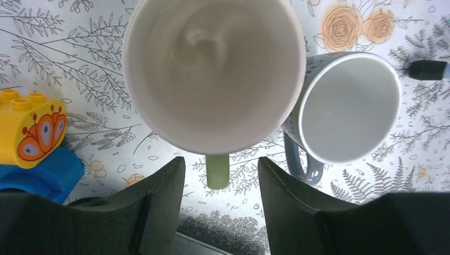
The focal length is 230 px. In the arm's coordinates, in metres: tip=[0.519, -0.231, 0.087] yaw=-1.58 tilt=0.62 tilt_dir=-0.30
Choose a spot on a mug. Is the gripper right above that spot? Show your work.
Mug: pixel (211, 108)
Where the gripper would land: (222, 158)
Gap right in the picture: about -0.008 m
Gap up in the picture: about 0.035 m
Picture right, in the arm's axes = (cos(yaw), sin(yaw)) = (cos(-1.58), sin(-1.58)) = (-0.009, -1.000)
Picture up, in the arm's axes = (-sin(yaw), cos(yaw)) = (1.000, -0.009)
Move = gap right * picture right + gap up * picture up = -0.008 * (-0.009, -1.000) + 0.035 * (1.000, -0.009) = (0.035, 0.008) m
Target = tip + move = (0.519, -0.231) + (0.035, 0.008) = (0.554, -0.223) m
Length of the move = sqrt(0.035^2 + 0.008^2) = 0.036 m
Lined up (within 0.02 m)? 0.036 >= 0.02, so no
